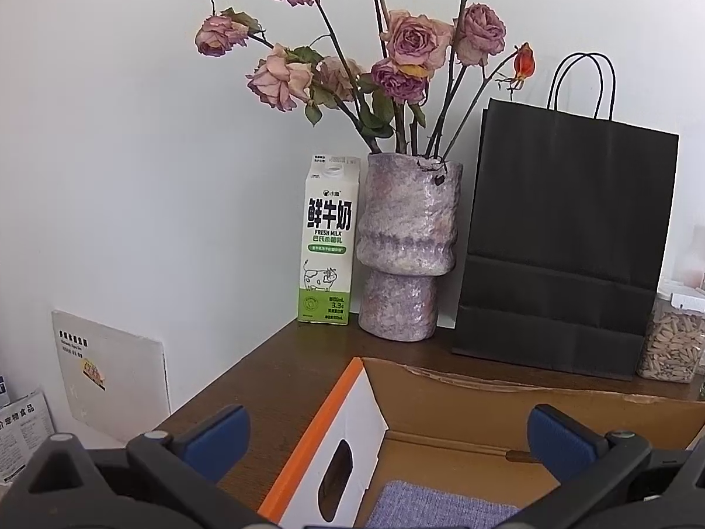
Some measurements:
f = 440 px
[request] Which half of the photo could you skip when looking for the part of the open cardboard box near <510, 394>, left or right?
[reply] left
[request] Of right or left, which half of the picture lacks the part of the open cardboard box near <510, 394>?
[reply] left
